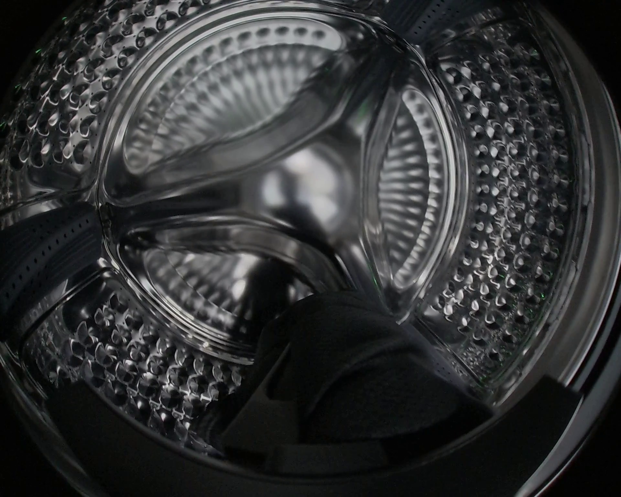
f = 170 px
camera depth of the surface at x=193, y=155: 4.8 inches
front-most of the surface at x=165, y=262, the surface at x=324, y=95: the surface at x=324, y=95
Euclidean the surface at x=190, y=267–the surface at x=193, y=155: 4.6 inches
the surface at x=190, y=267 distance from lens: 6.5 inches
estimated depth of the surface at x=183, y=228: 5.7 inches
